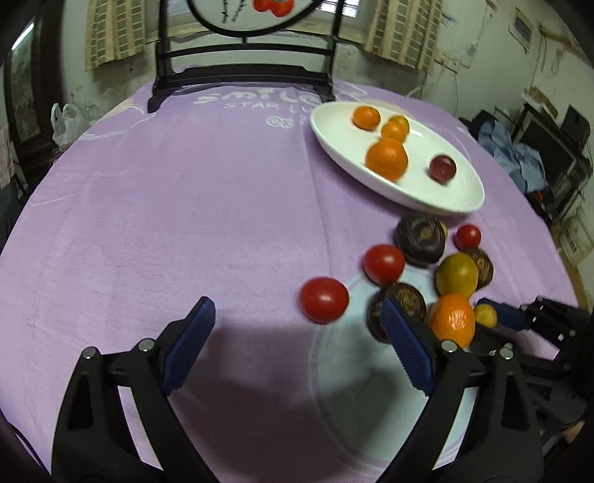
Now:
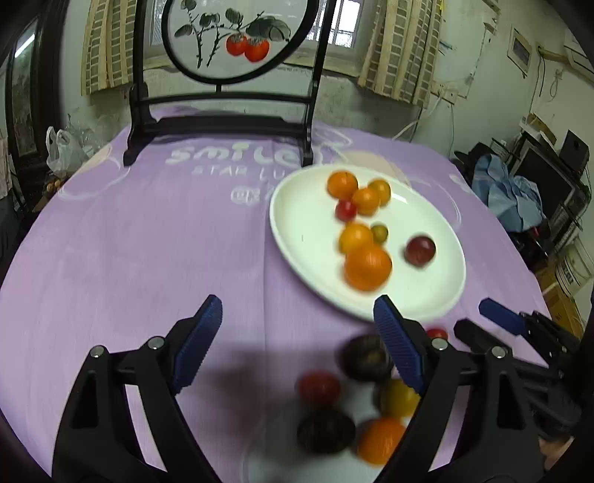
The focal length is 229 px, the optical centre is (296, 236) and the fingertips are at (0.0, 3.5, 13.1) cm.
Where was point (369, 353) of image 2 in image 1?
[421, 228]
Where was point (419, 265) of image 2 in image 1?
[443, 182]
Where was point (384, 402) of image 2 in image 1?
[443, 278]
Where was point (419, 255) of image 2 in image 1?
[443, 171]
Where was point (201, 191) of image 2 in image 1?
[236, 119]
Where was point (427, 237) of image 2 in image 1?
[448, 157]
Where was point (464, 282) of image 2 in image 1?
[484, 199]
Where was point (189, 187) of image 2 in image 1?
[223, 117]
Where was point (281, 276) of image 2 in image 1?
[326, 178]
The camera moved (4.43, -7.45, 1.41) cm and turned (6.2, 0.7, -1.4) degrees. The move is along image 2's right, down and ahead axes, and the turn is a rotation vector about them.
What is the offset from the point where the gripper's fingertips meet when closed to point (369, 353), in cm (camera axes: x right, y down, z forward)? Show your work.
In image 1: (421, 228)
Lens distortion: too large to triangulate
Estimated depth ≈ 15.1 cm
Right of the camera ≈ 5.6 cm
Down from the camera ≈ 8.9 cm
From the fingertips = (right, down, depth) − fingertips = (5.6, 8.9, 15.1) − (0.0, 3.5, 13.1) = (5.6, 5.4, 2.0) cm
Is that point where the fingertips would close? no
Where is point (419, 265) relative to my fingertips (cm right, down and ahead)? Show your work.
In image 1: (443, 182)
Lens distortion: too large to triangulate
Estimated depth ≈ 24.2 cm
Right of the camera ≈ 14.6 cm
Down from the camera ≈ 3.5 cm
From the fingertips = (right, down, depth) − fingertips = (14.6, 3.5, 24.2) − (0.0, 3.5, 13.1) = (14.6, 0.0, 11.1) cm
Is that point where the fingertips would close? no
